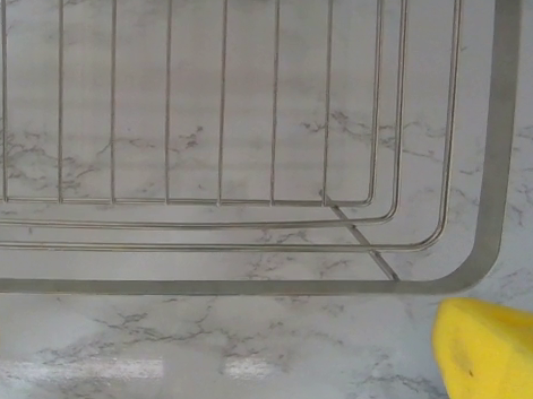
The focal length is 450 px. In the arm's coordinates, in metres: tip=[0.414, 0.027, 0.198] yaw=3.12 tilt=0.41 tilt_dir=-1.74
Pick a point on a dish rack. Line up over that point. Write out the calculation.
Dish rack: pixel (189, 286)
Where the gripper would land: (195, 199)
Offset right in the picture ≈ -0.005 m
Offset up in the picture ≈ -0.019 m
Picture right, in the arm's axes = (cos(yaw), sin(yaw)) = (cos(3.12), sin(3.12)) = (-1.000, 0.022)
Picture up, in the arm's axes = (-sin(yaw), cos(yaw)) = (-0.022, -1.000)
Move = offset right × picture right + offset up × picture up = -0.005 × (-1.000, 0.022) + (-0.019) × (-0.022, -1.000) = (0.005, 0.019) m
New position = tip + move = (0.414, 0.027) + (0.005, 0.019) = (0.419, 0.046) m
Distance to move = √(0.005² + 0.019²) = 0.01965 m
Already lined up (within 0.02 m)? 0.01965 < 0.02, so yes
